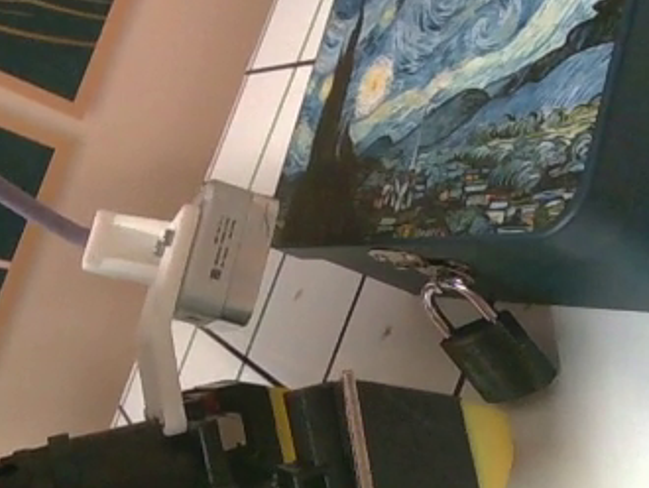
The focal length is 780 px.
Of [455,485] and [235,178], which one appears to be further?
[235,178]

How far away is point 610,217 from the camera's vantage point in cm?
17.7

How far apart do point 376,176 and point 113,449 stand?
117mm

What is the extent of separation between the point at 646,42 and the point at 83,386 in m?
0.631

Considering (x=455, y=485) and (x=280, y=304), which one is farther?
(x=280, y=304)

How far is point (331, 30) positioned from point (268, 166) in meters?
0.229

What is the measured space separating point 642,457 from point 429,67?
0.446ft

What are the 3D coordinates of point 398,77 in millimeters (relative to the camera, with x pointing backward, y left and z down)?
(-266, -25, -56)

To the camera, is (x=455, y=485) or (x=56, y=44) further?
(x=56, y=44)

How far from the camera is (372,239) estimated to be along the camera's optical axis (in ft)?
0.807

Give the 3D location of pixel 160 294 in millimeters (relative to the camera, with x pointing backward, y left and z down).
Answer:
(-231, 48, 15)

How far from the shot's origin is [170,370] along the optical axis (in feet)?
0.749

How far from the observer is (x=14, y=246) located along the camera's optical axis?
0.672 meters

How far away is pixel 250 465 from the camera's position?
0.211 m

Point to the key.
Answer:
(360, 445)

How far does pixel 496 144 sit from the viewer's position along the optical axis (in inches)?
8.09

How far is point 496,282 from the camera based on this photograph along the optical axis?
0.251 m

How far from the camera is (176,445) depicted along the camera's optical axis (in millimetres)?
221
